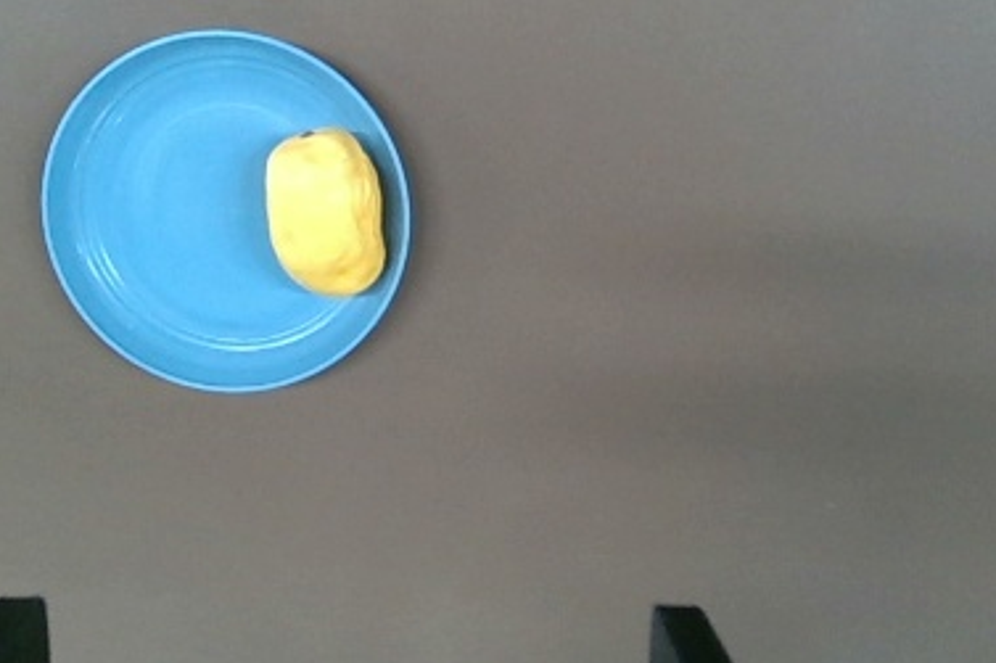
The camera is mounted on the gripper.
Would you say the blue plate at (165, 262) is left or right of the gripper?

left

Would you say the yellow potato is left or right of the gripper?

left

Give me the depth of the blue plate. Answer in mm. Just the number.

572

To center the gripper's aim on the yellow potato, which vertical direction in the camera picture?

up

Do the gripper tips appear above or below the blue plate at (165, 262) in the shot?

below

